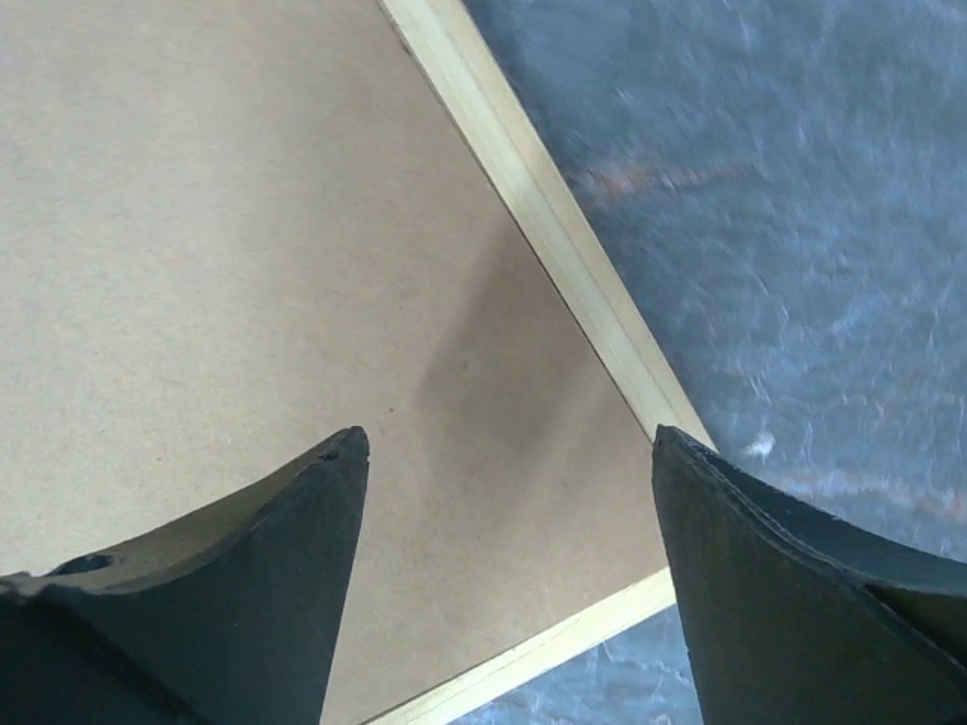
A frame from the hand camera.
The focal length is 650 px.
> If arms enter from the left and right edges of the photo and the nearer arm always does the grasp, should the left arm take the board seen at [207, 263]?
Yes
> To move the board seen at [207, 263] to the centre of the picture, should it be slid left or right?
Right
